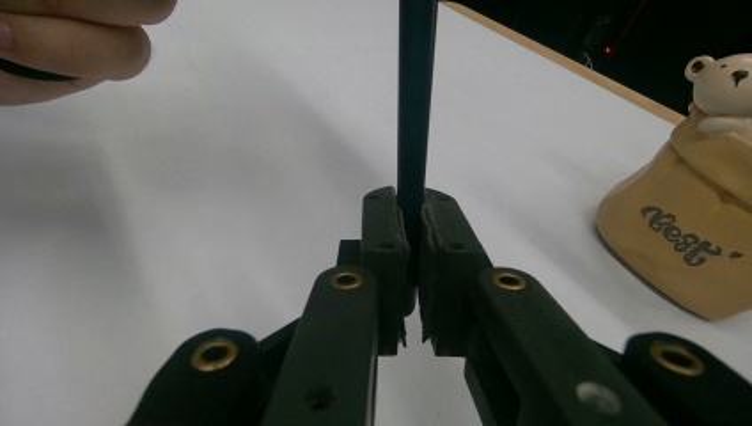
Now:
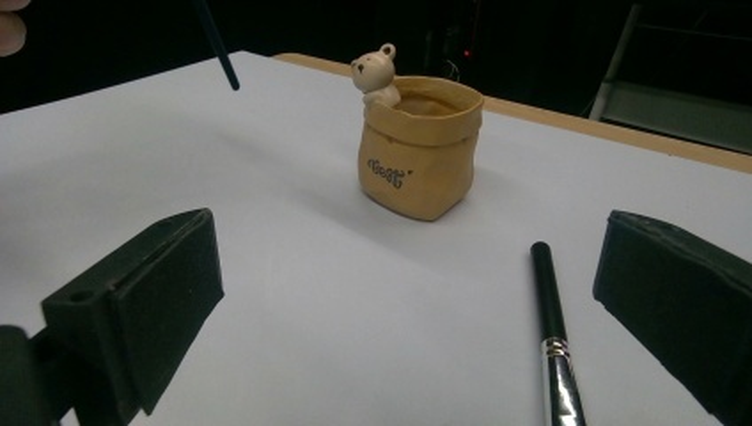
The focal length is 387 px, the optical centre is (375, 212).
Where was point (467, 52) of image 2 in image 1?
[608, 49]
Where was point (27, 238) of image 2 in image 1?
[174, 169]
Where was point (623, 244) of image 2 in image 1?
on the gripper
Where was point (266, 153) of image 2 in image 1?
[455, 133]
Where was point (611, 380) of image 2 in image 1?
out of view
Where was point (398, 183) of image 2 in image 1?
[696, 259]
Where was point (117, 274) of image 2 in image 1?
on the gripper
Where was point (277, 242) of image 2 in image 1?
hidden
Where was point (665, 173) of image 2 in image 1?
out of view
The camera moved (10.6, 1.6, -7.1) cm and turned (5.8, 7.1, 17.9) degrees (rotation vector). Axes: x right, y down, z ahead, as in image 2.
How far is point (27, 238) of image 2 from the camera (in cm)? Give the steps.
Match in image 1: (174, 169)
Lens distortion: small
Without the rotation = (174, 169) rotated by (-5.8, -7.1, -17.9) degrees = (111, 283)
Disparity in x = 111 - 27 = 84 px
Pixels from centre = 111 - 375 = -264 px
Depth = (focal length × move right - pixels from centre × move ahead) / disparity = (387 × 10.6 - (-264) × (-7.1)) / 84 = (4102.2 - 1874.4) / 84 = 2227.8 / 84 = 26.5 cm
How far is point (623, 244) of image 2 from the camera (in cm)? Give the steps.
Match in image 1: it moves with the camera, so can't triangulate
Depth by eye ≈ 7.8 cm
